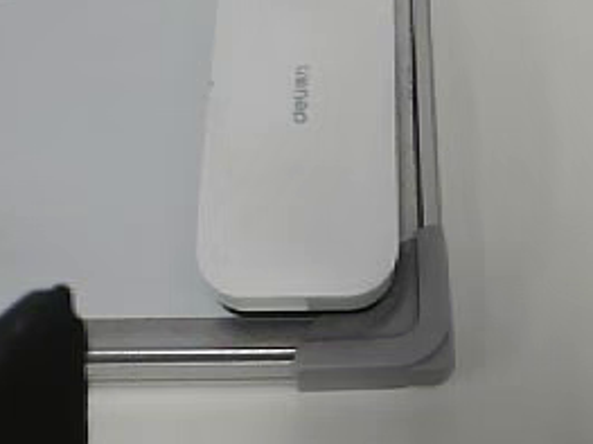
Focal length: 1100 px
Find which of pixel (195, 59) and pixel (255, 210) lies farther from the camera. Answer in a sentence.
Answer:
My answer is pixel (195, 59).
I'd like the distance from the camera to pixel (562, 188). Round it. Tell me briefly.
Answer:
Roughly 36 centimetres from the viewpoint.
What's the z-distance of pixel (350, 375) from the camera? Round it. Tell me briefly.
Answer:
Depth: 33 centimetres.
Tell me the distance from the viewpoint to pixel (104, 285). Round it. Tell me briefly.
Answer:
Estimated at 35 centimetres.
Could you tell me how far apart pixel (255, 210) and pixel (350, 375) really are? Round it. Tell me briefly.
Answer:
Estimated: 6 centimetres.
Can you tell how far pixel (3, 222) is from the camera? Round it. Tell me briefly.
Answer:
About 36 centimetres.
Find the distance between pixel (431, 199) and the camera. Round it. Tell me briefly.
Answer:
35 centimetres from the camera.
